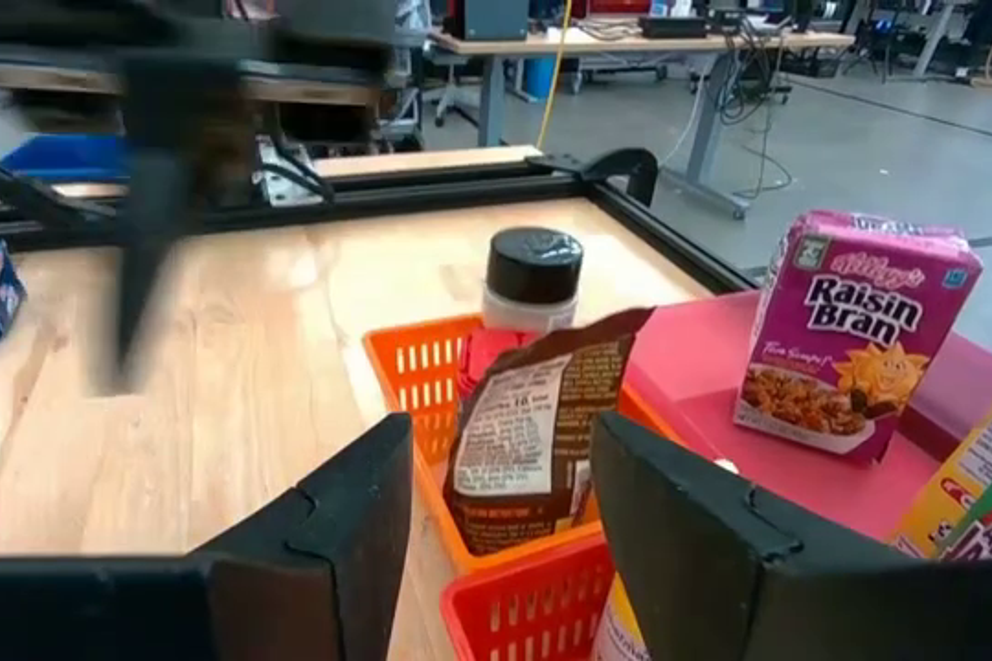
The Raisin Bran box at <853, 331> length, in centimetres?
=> 12.3
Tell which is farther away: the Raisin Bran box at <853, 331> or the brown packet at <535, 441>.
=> Raisin Bran box
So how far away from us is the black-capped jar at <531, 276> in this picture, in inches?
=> 10.5
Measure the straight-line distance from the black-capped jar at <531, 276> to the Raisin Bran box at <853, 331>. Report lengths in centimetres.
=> 16.4
